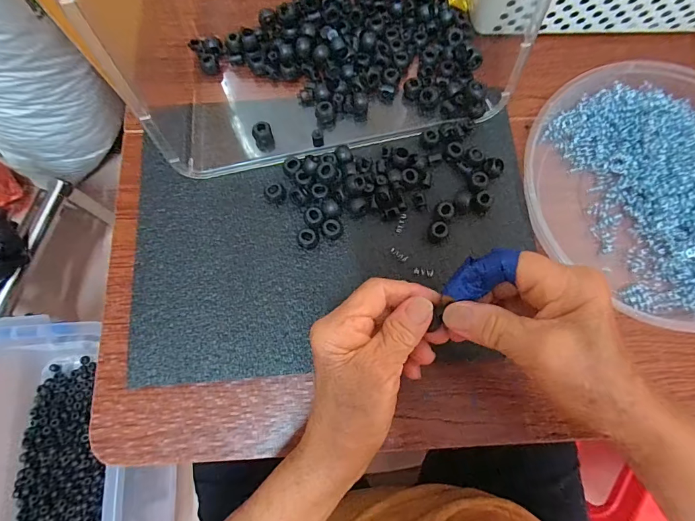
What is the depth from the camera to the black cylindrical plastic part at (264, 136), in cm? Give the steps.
Edges: (258, 121), (268, 152)
Real size across the view ≈ 2.8 cm
Apparent size = √((268 - 258)² + (152 - 121)²) = 33 px
Focal length ≈ 370 px
Distance from the camera = focal length · real size / apparent size = 370 · 2.8 / 33 = 31.4 cm
